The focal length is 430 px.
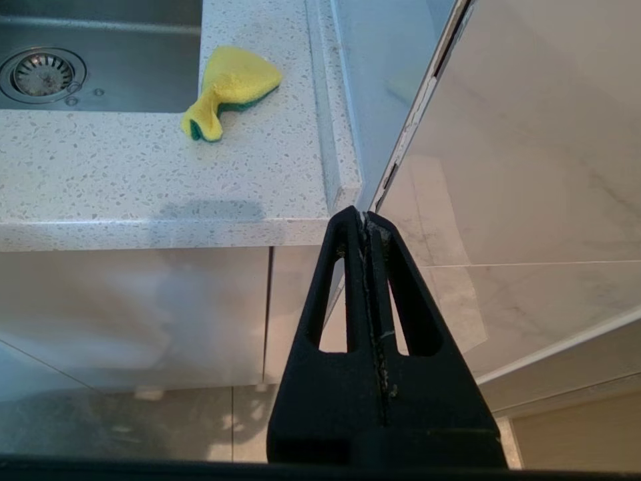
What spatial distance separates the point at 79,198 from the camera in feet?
0.916

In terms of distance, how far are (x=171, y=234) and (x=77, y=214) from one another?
59 mm

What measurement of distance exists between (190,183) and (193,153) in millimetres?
26

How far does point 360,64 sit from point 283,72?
0.362 feet

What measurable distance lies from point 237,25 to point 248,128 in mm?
124

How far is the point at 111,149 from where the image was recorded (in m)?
0.301

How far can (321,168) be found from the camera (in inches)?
12.38

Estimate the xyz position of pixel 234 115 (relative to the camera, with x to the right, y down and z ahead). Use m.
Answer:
(-0.066, -0.096, 0.329)

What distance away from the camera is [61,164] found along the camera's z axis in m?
0.290

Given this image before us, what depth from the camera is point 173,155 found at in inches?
12.00

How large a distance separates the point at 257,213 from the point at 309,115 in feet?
0.327

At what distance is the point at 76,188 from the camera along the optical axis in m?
0.283

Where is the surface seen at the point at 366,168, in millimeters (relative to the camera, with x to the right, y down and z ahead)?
(28, -43, 257)

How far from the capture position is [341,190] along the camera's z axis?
0.269m

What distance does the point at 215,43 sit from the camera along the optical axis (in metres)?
0.367

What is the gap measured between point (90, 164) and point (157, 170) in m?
0.045

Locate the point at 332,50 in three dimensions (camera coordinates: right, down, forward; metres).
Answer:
(0.009, -0.141, 0.318)

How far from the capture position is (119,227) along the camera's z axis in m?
0.277
